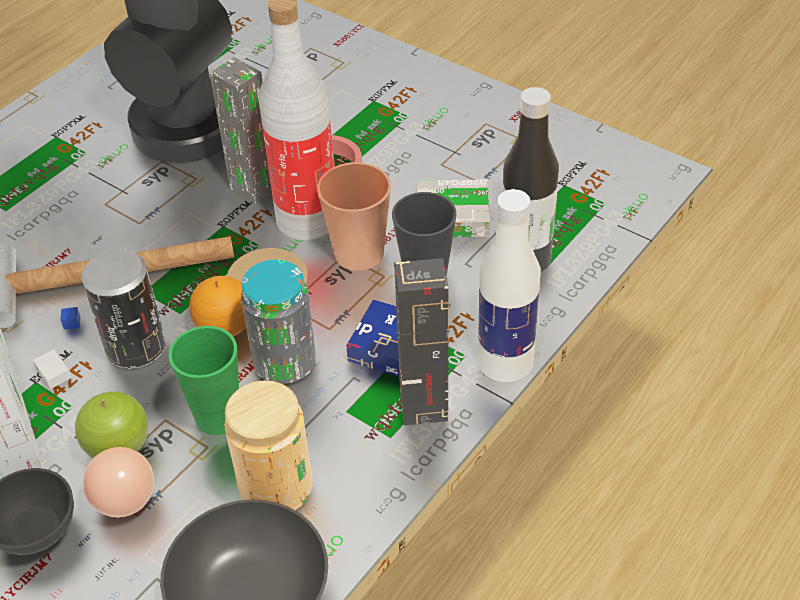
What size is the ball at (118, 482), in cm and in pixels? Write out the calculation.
Real size ≈ 6.5 cm
Edges: (83, 482), (153, 482)
Size in the image = 153 − 83 = 70 px
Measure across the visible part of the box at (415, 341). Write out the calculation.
Real size ≈ 4.7 cm
Edges: (398, 342), (447, 340)
Size in the image = √((447 − 398)² + (342 − 340)²) = 49 px
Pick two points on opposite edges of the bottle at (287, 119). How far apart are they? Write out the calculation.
Real size ≈ 7.4 cm
Edges: (262, 122), (329, 116)
Size in the image = √((329 − 262)² + (122 − 116)²) = 67 px
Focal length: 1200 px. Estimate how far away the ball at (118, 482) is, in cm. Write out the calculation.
Depth = focal length × real size / size in the image = 1200 × 6.5 / 70 = 111.4 cm
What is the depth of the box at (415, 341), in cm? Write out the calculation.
Depth = focal length × real size / size in the image = 1200 × 4.7 / 49 = 115.1 cm
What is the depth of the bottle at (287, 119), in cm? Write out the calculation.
Depth = focal length × real size / size in the image = 1200 × 7.4 / 67 = 132.5 cm
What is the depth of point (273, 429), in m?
1.073
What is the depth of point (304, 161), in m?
1.338
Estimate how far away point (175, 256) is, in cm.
138.2
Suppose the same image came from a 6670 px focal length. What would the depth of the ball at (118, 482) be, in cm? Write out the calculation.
Depth = focal length × real size / size in the image = 6670 × 6.5 / 70 = 619.4 cm
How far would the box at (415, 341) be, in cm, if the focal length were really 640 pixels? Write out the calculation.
Depth = focal length × real size / size in the image = 640 × 4.7 / 49 = 61.4 cm
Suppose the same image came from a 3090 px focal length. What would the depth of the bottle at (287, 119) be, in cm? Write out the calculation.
Depth = focal length × real size / size in the image = 3090 × 7.4 / 67 = 341.3 cm
